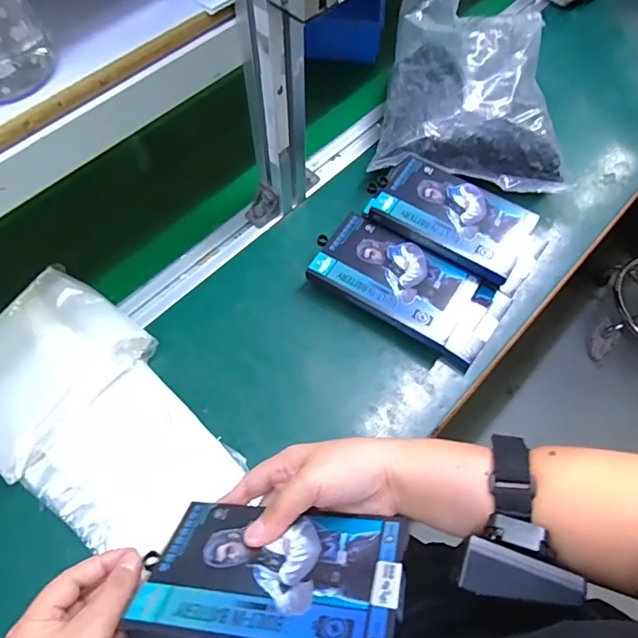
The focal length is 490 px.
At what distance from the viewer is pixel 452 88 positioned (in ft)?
1.869

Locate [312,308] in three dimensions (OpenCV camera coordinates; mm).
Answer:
(-7, -11, 533)

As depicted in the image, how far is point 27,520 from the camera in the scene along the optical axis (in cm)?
44.4

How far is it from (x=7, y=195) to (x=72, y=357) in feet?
0.566

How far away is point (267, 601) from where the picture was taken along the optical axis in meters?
0.290

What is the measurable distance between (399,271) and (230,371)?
0.685 ft

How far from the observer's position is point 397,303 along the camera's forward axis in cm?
51.0

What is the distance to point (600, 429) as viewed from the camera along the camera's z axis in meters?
1.318

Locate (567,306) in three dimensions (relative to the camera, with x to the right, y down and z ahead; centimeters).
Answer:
(70.3, -3.4, 135.3)

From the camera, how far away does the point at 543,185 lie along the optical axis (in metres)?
0.591

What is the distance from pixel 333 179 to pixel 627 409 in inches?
45.70

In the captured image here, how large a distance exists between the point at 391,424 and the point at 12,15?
0.429 meters

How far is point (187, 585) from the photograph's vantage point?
1.014 ft

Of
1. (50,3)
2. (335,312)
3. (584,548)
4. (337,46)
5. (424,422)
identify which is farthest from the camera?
(337,46)

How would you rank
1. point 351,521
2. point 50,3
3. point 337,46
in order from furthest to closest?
1. point 337,46
2. point 50,3
3. point 351,521

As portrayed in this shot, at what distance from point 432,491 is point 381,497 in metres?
0.036

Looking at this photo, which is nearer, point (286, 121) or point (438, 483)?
point (438, 483)

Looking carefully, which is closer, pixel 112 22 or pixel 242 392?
pixel 112 22

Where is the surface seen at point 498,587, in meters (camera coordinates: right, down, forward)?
(0.102, 0.152, 0.268)

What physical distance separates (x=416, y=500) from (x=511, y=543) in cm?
6.5

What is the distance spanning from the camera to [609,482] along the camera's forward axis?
285mm

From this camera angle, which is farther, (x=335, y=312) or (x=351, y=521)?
(x=335, y=312)

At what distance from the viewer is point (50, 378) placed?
0.470 meters
